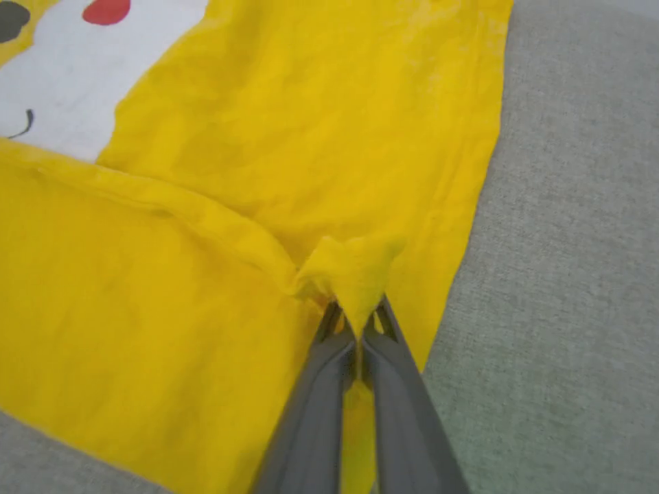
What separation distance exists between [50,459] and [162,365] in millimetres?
49

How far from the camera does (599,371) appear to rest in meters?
0.11

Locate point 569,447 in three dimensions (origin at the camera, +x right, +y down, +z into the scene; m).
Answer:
(0.078, 0.065, 0.101)

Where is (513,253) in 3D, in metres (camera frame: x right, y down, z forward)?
(0.069, 0.003, 0.121)

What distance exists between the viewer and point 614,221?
125mm

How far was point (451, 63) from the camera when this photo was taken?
148mm

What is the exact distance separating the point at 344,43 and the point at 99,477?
187mm

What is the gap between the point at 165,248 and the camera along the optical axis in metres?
0.12

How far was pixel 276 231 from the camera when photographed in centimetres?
11.9

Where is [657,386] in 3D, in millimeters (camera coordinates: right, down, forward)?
(115, 49, 106)

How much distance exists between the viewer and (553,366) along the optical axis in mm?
109

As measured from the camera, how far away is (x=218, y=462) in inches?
3.81

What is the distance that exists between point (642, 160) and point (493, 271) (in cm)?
9.4

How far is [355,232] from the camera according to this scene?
4.69 inches

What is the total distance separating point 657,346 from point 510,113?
0.11 meters

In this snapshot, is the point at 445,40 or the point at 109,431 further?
the point at 445,40

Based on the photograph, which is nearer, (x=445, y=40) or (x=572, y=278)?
(x=572, y=278)

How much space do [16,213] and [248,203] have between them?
8.0cm

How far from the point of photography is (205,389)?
10.2 cm

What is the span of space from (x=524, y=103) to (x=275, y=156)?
0.378 ft
